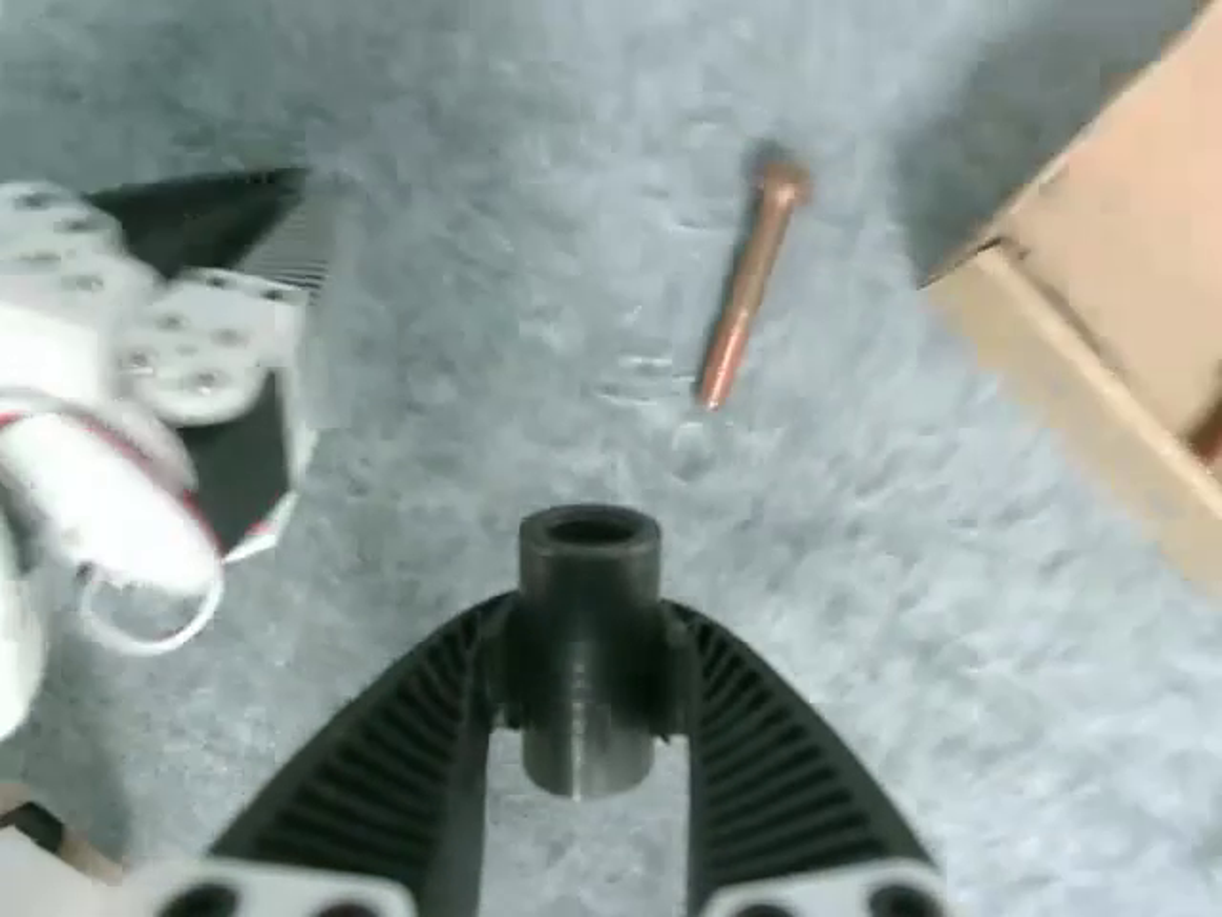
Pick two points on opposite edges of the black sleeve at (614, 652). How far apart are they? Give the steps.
Actual span ≈ 2.4 cm
Edge pixels: (505, 652), (678, 652)
Span in the image = 678 − 505 = 173 px
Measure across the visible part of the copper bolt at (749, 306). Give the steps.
Actual span ≈ 7.2 cm
Edge pixels: (723, 400), (790, 163)
Span in the image = √((790 − 723)² + (400 − 163)²) = 246 px
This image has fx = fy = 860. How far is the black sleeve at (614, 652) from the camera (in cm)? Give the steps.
Depth = focal length × actual span / span in the image = 860 × 2.4 / 173 = 11.9 cm
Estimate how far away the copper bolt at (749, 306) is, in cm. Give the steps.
Depth = focal length × actual span / span in the image = 860 × 7.2 / 246 = 25.2 cm
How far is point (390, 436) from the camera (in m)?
0.26
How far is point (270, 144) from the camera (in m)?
0.26
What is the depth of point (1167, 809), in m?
0.26
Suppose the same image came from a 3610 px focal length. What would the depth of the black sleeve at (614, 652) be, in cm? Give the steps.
Depth = focal length × actual span / span in the image = 3610 × 2.4 / 173 = 50.1 cm
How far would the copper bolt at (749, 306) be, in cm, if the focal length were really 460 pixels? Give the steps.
Depth = focal length × actual span / span in the image = 460 × 7.2 / 246 = 13.5 cm
